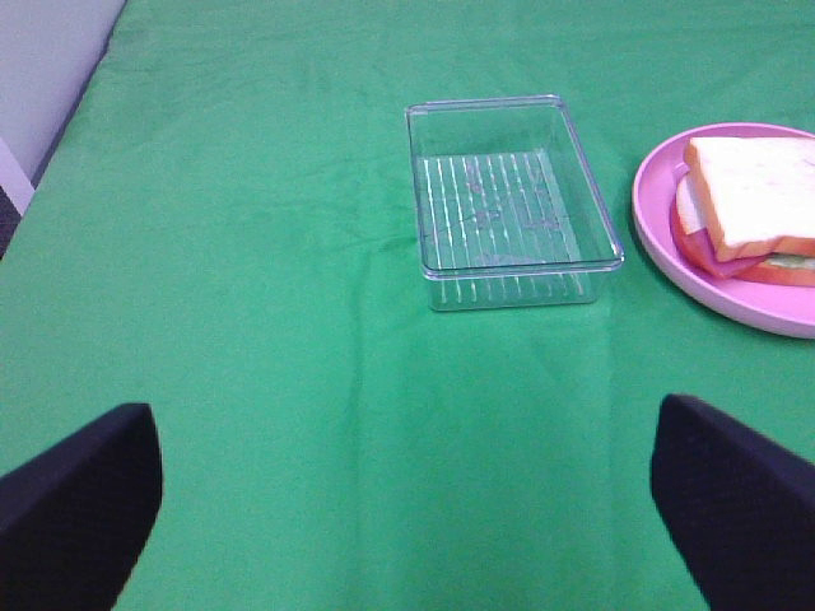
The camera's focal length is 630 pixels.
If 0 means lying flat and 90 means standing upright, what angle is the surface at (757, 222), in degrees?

6°

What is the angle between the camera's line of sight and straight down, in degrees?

38°

